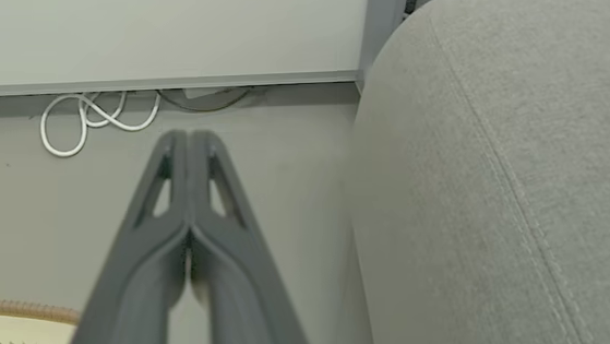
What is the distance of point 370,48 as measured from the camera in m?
0.822

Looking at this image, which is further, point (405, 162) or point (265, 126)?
point (265, 126)

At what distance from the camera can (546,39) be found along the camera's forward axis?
1.304 ft

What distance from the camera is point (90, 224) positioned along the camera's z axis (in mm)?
700

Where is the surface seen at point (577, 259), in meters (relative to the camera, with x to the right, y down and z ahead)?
(0.124, 0.039, 0.278)

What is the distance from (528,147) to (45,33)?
2.209ft

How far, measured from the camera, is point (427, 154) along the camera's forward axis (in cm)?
38.4

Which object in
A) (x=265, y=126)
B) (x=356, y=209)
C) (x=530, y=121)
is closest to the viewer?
(x=530, y=121)

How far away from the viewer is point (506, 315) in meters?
0.285

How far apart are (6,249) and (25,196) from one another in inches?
3.81

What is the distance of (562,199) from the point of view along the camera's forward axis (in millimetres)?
301

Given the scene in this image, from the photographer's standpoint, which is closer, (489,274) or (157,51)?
(489,274)

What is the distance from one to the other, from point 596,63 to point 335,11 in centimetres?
45.6

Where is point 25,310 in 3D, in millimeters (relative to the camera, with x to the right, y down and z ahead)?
(-232, 118, 422)

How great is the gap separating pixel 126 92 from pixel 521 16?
0.671 metres

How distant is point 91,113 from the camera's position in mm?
859

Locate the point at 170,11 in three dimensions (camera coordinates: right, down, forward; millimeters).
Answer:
(-191, -231, 732)

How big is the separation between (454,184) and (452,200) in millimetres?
11

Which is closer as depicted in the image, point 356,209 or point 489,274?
point 489,274

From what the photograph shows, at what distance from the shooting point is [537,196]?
0.308 metres

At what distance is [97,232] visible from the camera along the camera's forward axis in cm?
69.3

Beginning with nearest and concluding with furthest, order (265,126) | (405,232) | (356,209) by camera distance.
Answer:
(405,232) → (356,209) → (265,126)
